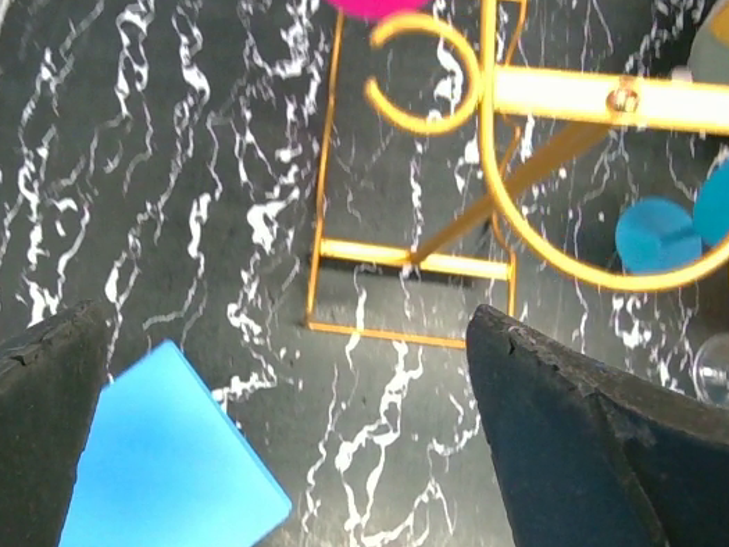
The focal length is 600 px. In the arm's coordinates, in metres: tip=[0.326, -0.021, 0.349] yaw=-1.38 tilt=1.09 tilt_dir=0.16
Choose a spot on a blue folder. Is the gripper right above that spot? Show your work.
Blue folder: at (181, 500)
Going straight down, the gripper lands at: (269, 356)
Gap right in the picture ~ -0.065 m
Gap up in the picture ~ -0.107 m
Picture right, in the arm's axes = (cos(yaw), sin(yaw)) = (cos(-1.38), sin(-1.38)) = (0.190, -0.982)
Picture up, in the arm's axes = (-sin(yaw), cos(yaw)) = (0.982, 0.190)
Move = gap right * picture right + gap up * picture up = -0.065 * (0.190, -0.982) + (-0.107) * (0.982, 0.190) = (-0.117, 0.043) m
New position = tip + move = (0.326, -0.021) + (-0.117, 0.043) = (0.209, 0.022) m
Length of the move = sqrt((-0.117)**2 + 0.043**2) = 0.125 m
Lined up (within 0.02 m)? 0.125 >= 0.02, so no
